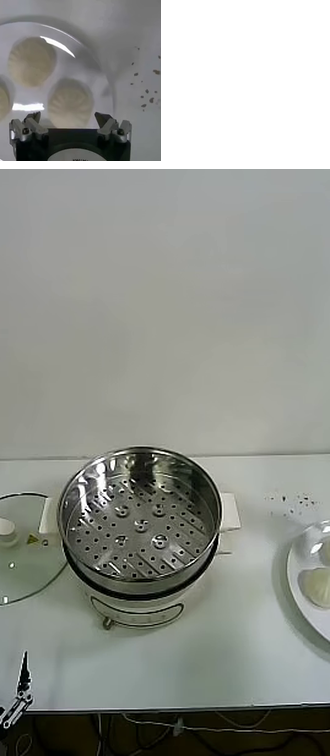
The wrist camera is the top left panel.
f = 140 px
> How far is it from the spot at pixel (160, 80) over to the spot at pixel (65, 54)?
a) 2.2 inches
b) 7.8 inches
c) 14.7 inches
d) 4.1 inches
b
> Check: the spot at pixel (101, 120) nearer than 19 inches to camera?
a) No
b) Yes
b
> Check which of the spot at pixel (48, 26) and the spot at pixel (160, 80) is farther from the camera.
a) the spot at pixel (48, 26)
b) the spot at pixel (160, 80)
b
